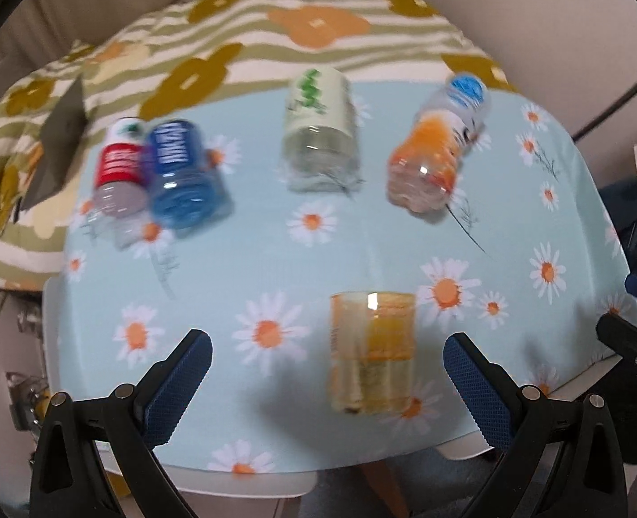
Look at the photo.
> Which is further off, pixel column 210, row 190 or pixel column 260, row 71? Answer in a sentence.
My answer is pixel column 260, row 71.
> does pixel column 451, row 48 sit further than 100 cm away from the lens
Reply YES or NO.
NO
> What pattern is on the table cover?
It has white daisies with orange centres on a light blue background.
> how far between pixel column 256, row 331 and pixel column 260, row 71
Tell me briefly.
approx 56.2 cm
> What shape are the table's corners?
The table's corners are rounded.
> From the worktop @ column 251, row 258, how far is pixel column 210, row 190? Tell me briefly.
Around 6.8 cm, point to point.
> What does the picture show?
Two black gripper fingers reach towards a table with a light blue floral cover, on which several plastic bottles lie or stand, with a striped floral fabric behind it.
